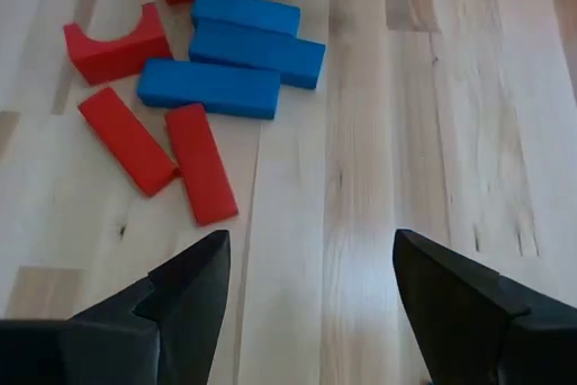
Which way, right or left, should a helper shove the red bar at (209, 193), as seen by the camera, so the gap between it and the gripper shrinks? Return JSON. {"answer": "right"}
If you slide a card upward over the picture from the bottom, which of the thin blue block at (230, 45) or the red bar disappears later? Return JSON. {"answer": "the thin blue block"}
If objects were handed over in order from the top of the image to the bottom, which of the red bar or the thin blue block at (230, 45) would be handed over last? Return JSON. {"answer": "the red bar"}
